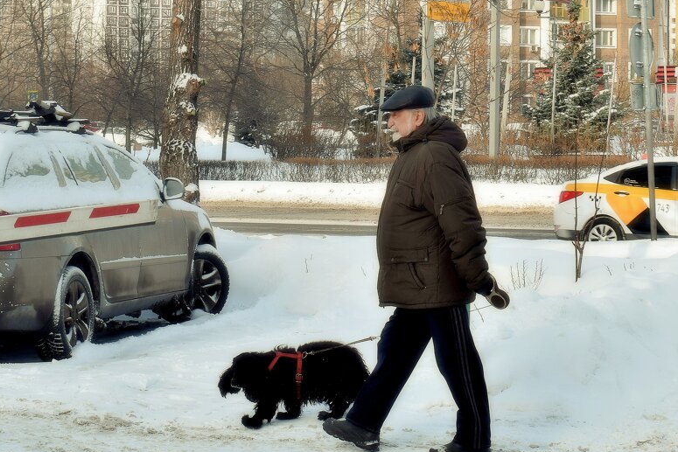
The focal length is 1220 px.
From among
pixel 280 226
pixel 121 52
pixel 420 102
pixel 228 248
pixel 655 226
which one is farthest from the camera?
pixel 121 52

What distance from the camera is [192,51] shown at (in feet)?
46.2

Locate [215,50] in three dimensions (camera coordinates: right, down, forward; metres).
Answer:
(-5.23, -7.46, 51.74)

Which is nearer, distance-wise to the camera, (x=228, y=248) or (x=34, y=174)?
(x=34, y=174)

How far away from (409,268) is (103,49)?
138 ft

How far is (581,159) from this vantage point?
111 ft

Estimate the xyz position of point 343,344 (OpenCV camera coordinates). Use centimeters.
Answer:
(2, 66, 682)

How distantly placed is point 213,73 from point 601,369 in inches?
1843

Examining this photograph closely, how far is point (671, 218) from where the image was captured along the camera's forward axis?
1779 centimetres

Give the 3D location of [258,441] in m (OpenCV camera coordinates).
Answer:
(-0.42, 1.13, 6.36)

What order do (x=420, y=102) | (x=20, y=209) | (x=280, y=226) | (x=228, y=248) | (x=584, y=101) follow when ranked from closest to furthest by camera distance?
(x=420, y=102) < (x=20, y=209) < (x=228, y=248) < (x=280, y=226) < (x=584, y=101)

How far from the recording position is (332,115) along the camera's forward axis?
198 feet

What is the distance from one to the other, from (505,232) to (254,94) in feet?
118

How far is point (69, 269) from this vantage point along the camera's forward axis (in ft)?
28.5

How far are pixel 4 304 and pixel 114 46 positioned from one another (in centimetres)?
3874

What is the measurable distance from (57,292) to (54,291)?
2 cm

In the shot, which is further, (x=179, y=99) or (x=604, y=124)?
(x=604, y=124)

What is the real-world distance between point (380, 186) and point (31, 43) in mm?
17893

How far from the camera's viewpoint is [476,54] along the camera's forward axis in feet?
188

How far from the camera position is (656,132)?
4668 cm

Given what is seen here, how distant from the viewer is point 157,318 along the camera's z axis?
1130 cm

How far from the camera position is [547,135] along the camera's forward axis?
145 feet

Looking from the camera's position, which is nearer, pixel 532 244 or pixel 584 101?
pixel 532 244
